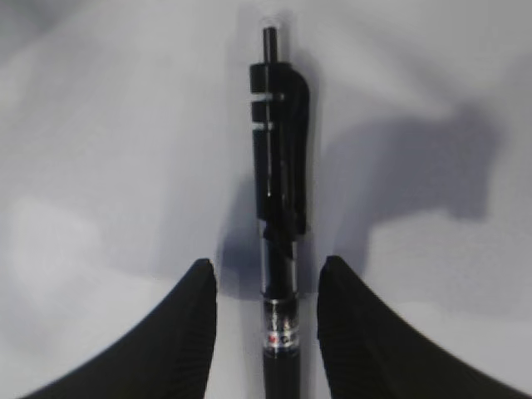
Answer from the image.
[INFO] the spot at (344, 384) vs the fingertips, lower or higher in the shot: lower
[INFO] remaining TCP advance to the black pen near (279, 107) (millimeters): 6
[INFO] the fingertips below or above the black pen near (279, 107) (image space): below
